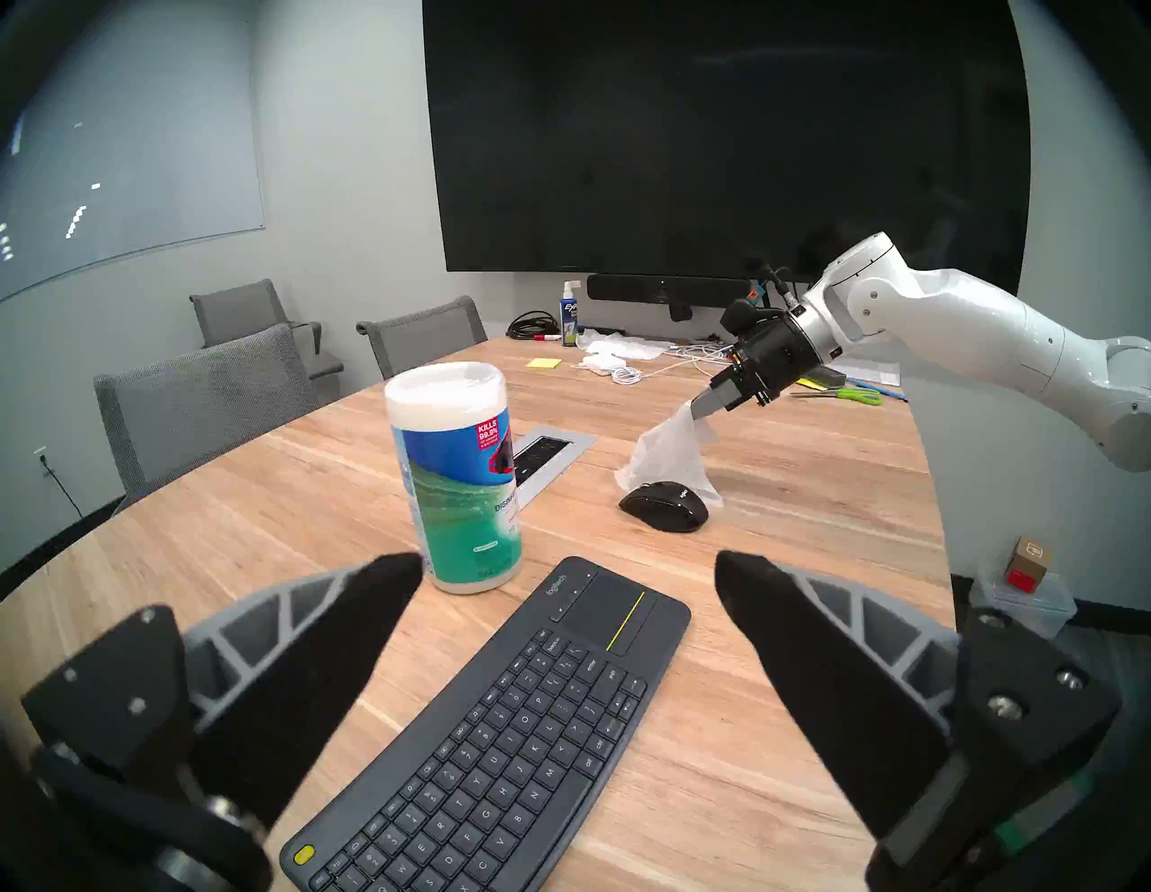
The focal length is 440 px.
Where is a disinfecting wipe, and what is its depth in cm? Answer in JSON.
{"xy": [449, 407], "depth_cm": 34.6}
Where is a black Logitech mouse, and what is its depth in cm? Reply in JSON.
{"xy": [665, 506], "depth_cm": 51.2}
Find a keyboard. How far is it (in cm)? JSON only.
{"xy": [473, 803], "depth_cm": 24.6}
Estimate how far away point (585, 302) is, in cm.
148.3
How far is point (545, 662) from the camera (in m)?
0.342
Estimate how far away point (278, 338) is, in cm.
94.9
